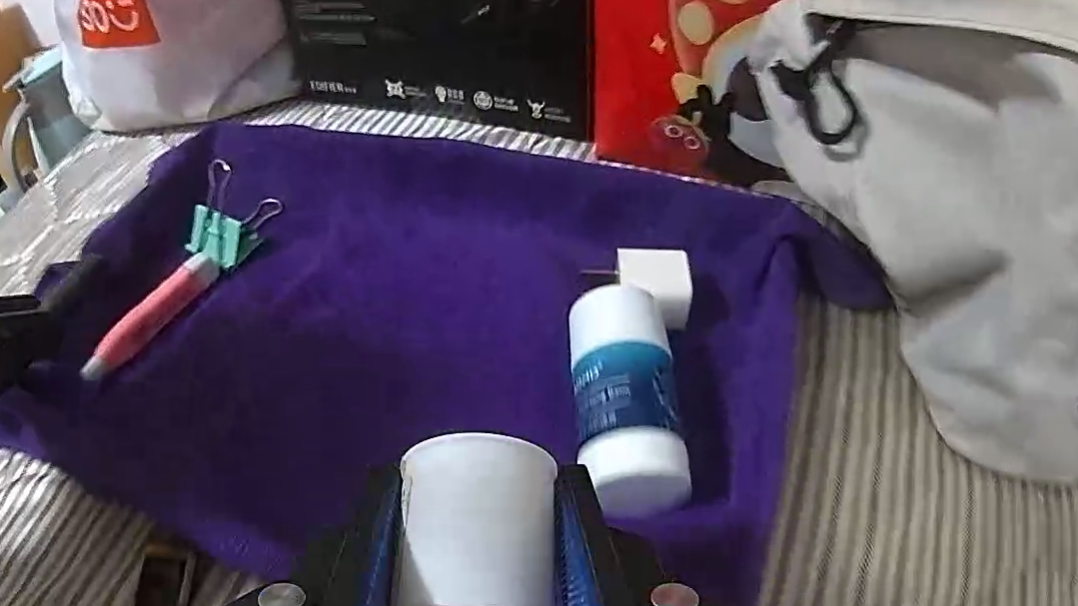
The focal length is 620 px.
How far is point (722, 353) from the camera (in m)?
0.235
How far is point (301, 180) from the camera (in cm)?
32.5
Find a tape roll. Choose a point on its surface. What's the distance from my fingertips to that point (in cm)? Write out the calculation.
Where the fingertips would meet: pixel (483, 494), depth: about 12.9 cm
Tape roll: pixel (479, 494), depth: about 10.2 cm
Ahead = object depth - fingertip depth = 10.2 - 12.9 = -2.7 cm
Right of the fingertips: about -0.1 cm
Down from the fingertips: about -0.8 cm
Total distance = sqrt(ahead^2 + right^2 + down^2) = sqrt((-2.7)^2 + (-0.1)^2 + (-0.8)^2) = 2.8 cm
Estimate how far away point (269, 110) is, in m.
0.422
